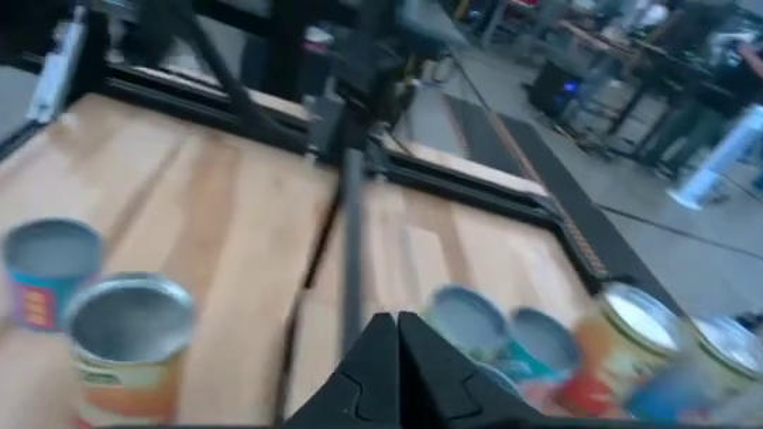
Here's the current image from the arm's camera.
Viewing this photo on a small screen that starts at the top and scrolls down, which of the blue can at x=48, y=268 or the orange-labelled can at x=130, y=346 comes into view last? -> the orange-labelled can
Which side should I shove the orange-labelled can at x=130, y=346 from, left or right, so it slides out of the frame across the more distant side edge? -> left
